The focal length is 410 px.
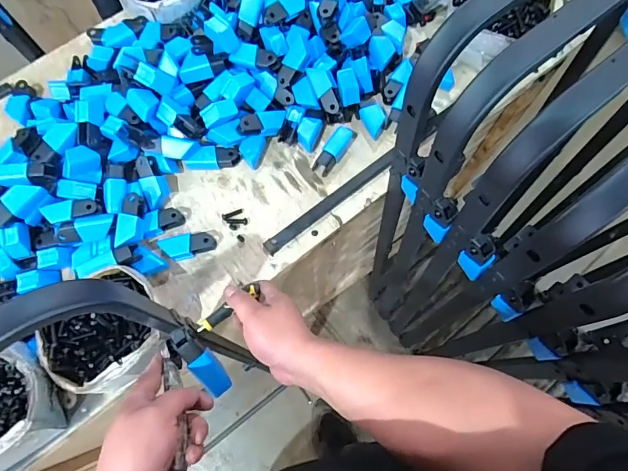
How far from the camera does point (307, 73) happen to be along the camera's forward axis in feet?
2.251

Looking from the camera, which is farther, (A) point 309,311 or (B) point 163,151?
(A) point 309,311

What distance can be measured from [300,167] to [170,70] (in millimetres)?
271

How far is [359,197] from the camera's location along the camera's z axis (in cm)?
68.5

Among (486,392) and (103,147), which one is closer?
(486,392)

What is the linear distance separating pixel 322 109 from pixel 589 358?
510 millimetres

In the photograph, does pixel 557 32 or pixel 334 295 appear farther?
pixel 334 295

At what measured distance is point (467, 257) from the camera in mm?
535

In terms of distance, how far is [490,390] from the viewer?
1.089 ft

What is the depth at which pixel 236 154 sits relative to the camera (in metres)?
0.699

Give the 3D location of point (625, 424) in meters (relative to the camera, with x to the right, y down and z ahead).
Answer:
(0.330, 0.200, 0.444)

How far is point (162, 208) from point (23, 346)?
27.6 cm

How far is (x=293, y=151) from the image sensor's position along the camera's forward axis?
0.717 metres

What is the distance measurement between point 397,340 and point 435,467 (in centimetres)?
100.2

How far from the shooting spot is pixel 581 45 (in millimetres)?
802

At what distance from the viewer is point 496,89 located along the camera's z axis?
380mm

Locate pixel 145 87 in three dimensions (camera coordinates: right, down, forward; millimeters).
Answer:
(-269, -236, 655)

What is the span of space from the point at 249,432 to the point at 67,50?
111.4cm

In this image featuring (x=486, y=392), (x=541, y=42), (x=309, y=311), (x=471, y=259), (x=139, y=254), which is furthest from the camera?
(x=309, y=311)

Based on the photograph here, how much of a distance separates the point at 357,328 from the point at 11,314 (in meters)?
1.138

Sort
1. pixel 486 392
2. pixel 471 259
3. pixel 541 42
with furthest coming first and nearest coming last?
pixel 471 259 → pixel 541 42 → pixel 486 392

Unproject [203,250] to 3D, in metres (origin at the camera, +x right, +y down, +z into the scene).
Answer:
(-0.175, 0.023, 0.655)

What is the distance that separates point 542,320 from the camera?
1.602 feet
